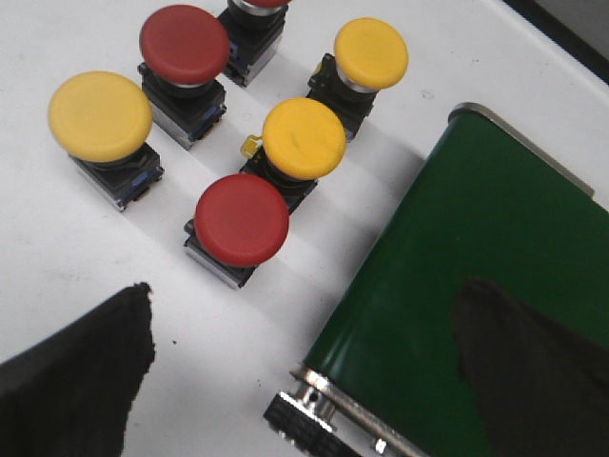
If you measured from the camera, would the spot at (156, 297) or the spot at (530, 307) be closer? Answer: The spot at (530, 307).
Is the spot at (92, 407) more in the foreground than the spot at (298, 301)? Return a boolean. Answer: True
How far into the scene is the spot at (191, 171), counting from the camera? Answer: 26.4 cm.
depth of the spot at (356, 59) Answer: 22.2 cm.
Range to the spot at (425, 353)? Answer: 19.7 cm.
